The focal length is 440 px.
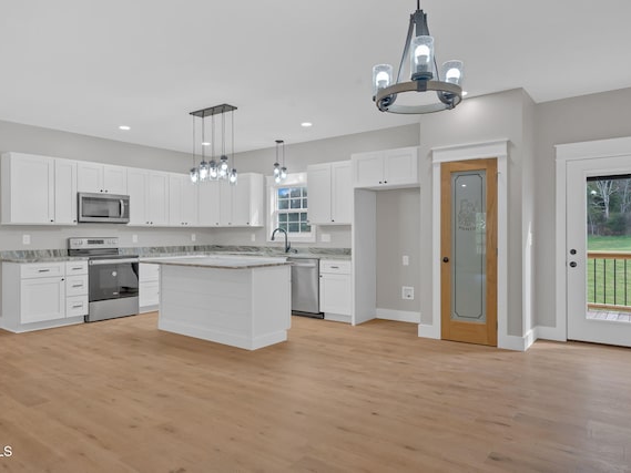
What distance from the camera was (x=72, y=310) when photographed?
18.7 ft

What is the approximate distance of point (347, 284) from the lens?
19.5 ft

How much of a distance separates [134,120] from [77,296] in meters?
2.42

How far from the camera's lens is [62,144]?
6126 millimetres

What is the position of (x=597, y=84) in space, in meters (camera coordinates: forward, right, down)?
(4.43, 2.79, -1.51)

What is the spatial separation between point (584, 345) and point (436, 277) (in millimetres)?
1662

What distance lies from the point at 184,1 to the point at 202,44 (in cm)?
63

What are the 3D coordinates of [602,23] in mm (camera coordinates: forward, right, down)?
(3145, 2021, -1498)

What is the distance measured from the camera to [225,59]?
146 inches

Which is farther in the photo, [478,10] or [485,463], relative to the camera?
[478,10]

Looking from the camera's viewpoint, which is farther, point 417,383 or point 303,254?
point 303,254

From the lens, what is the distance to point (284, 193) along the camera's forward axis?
740cm

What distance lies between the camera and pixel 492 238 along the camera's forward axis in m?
4.66

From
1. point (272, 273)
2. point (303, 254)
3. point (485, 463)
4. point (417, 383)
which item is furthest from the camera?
point (303, 254)

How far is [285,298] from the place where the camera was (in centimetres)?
482

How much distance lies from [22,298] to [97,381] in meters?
2.46

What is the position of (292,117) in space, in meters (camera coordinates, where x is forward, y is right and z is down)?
(5.56, -0.29, -1.49)

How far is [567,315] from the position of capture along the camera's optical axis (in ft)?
16.0

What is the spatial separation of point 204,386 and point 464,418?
1.92 metres

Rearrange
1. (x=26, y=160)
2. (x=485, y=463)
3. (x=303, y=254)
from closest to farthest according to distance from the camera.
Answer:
(x=485, y=463) → (x=26, y=160) → (x=303, y=254)

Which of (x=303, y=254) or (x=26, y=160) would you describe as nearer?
(x=26, y=160)

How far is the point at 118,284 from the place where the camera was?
6.23 metres

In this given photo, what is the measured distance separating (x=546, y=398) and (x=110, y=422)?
2989 millimetres
